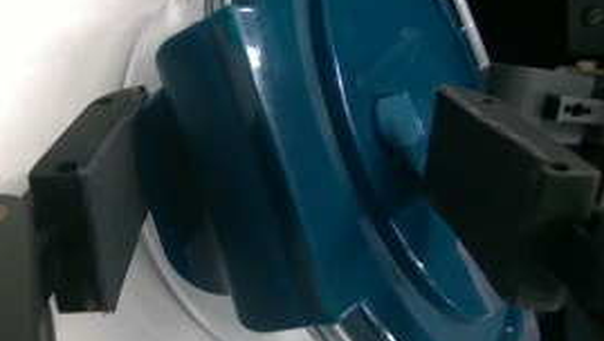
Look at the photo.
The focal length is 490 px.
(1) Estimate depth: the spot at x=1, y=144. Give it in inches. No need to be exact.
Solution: 4in
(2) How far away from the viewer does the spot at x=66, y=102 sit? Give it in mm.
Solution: 126mm
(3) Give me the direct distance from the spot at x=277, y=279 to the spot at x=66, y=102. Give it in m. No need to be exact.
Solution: 0.09m
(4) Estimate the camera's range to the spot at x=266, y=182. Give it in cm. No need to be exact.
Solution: 7cm
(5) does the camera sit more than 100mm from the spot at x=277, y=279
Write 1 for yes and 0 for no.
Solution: 0
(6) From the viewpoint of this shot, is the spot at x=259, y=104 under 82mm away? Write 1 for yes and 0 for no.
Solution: 1
